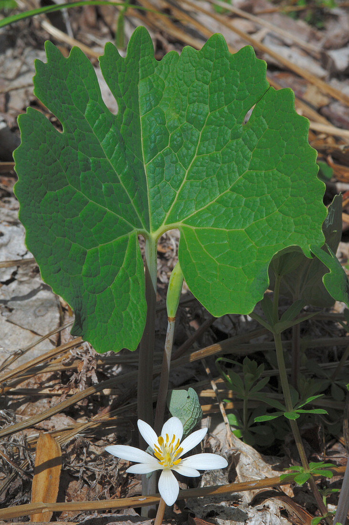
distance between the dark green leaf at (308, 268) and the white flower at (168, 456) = 108 millimeters
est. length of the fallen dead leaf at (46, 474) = 39 millimeters
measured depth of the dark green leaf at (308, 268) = 277 millimeters
